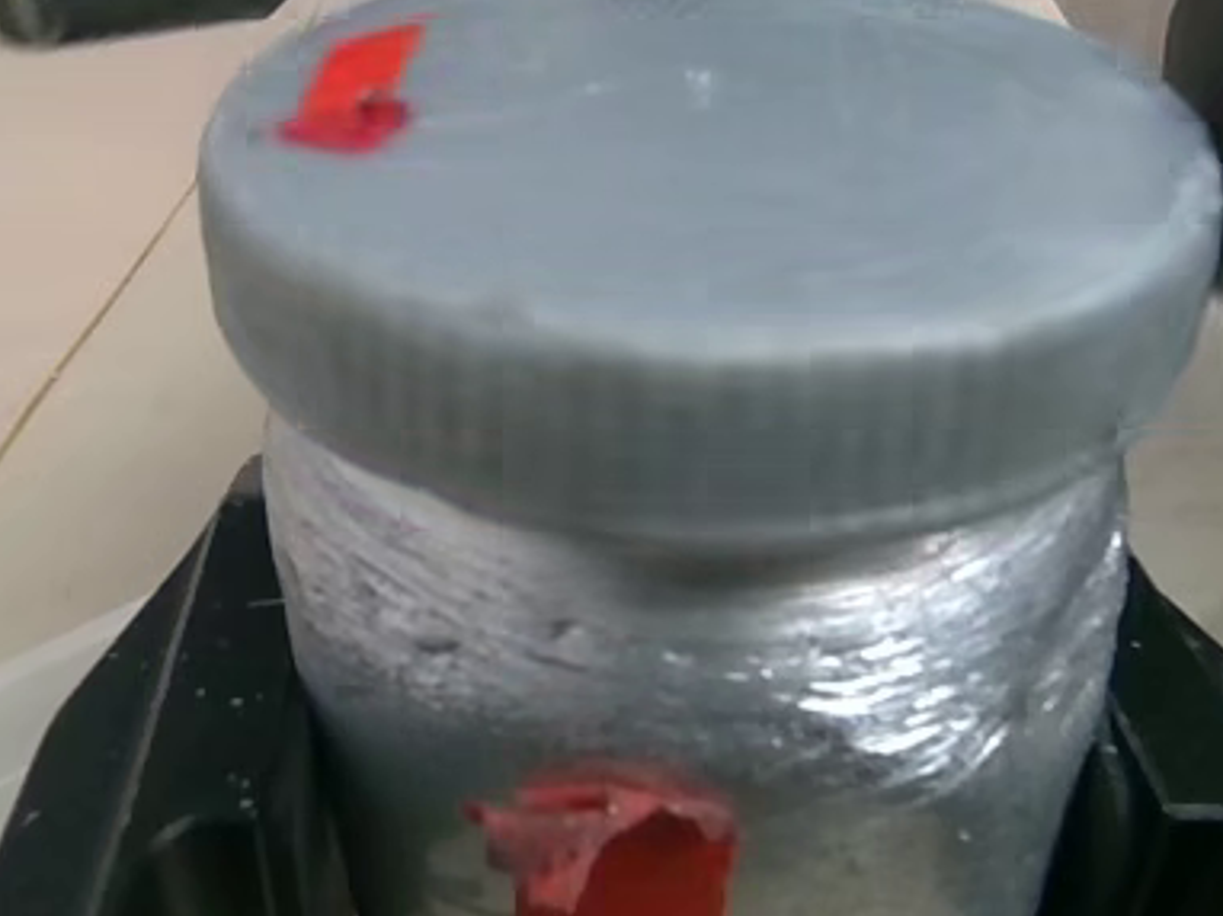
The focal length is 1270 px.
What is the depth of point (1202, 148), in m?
0.061
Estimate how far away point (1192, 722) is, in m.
0.064
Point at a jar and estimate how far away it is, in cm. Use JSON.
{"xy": [747, 619], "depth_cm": 5.3}
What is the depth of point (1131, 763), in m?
0.062
